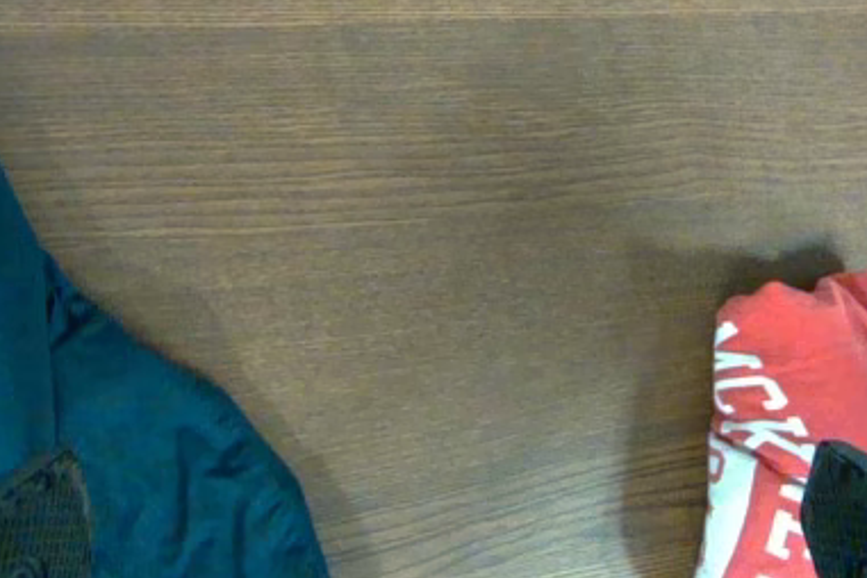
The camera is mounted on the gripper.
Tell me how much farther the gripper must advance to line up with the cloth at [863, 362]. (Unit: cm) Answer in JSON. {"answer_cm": 22.5}
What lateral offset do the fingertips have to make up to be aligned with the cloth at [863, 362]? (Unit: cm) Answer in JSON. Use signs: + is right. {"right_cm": 20.3}
